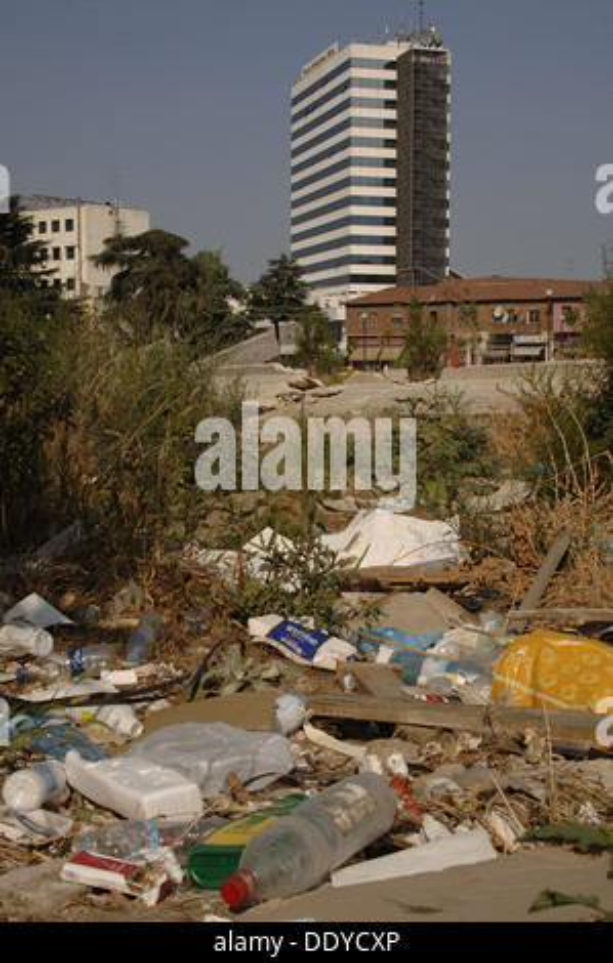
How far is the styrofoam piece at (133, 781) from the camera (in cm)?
271.7
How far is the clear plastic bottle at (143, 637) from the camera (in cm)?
445.7
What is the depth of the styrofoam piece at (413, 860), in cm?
231.2
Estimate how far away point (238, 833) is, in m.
2.359
